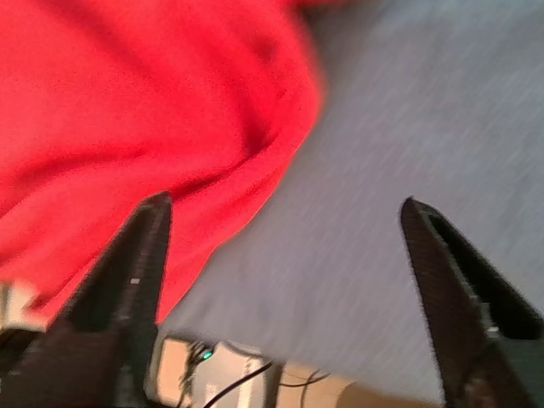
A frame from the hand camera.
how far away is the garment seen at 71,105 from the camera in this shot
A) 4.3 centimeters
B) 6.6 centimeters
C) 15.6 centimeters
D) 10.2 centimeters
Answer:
C) 15.6 centimeters
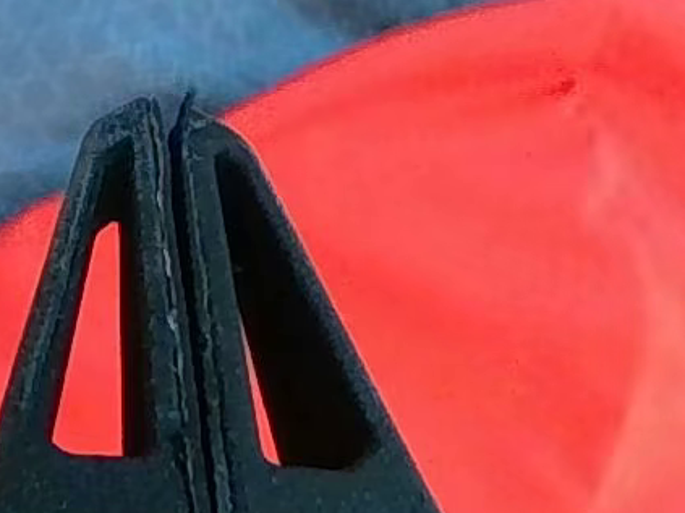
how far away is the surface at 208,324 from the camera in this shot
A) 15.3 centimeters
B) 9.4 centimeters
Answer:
B) 9.4 centimeters
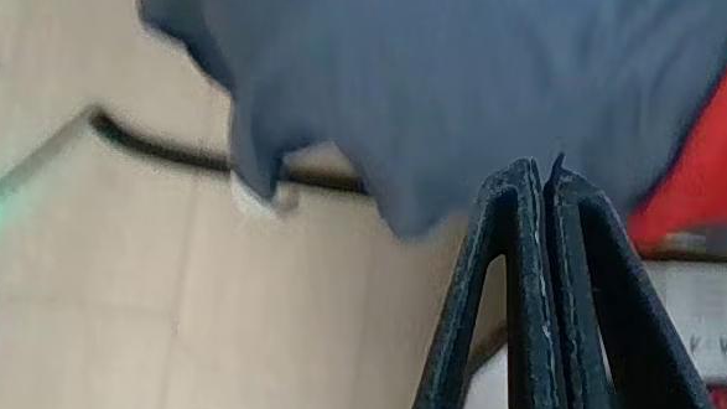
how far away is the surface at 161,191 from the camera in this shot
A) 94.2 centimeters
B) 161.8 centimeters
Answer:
A) 94.2 centimeters
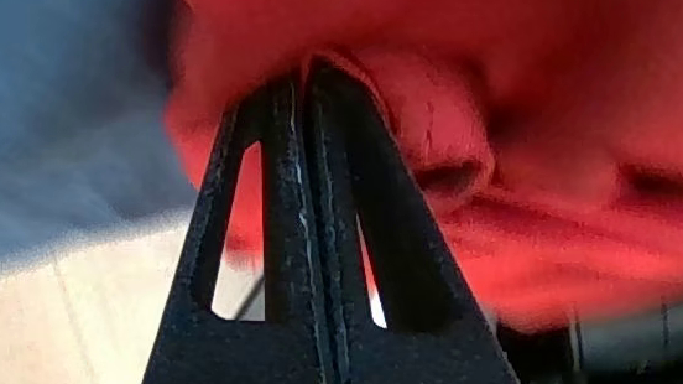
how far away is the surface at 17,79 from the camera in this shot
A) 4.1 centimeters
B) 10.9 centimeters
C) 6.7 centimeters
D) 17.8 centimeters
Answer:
B) 10.9 centimeters
